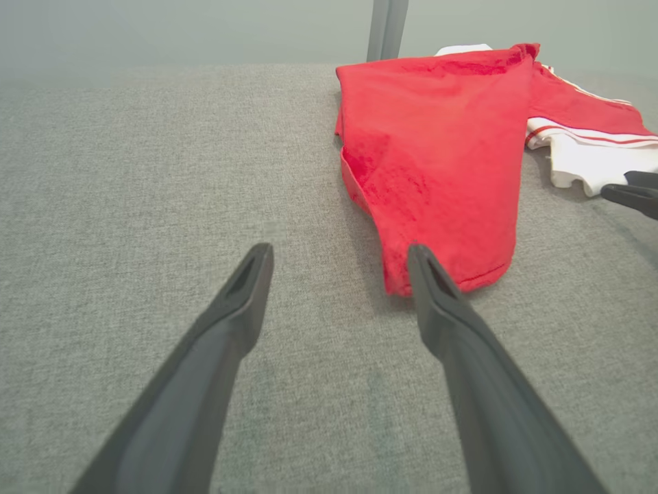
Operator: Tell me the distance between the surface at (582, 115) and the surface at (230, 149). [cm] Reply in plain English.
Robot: They're about 32.2 centimetres apart.
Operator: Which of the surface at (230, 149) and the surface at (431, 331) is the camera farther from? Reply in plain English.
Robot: The surface at (230, 149), it's more distant.
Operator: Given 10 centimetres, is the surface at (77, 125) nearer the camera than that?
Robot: Nope.
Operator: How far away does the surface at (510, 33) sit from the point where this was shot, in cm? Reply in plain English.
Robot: It's 71.9 centimetres away.
